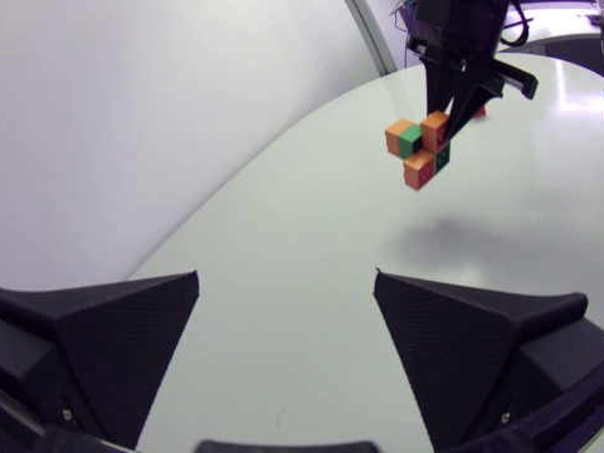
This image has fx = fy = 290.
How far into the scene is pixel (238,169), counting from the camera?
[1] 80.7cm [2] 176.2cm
[1] 80.7cm
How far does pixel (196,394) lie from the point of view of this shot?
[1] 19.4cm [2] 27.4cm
[2] 27.4cm
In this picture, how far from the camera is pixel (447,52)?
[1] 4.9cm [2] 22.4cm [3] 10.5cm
[2] 22.4cm
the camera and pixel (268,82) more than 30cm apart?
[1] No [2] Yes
[2] Yes
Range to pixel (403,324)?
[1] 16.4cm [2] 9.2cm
[2] 9.2cm
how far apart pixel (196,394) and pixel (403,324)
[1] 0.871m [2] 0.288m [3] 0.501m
[2] 0.288m
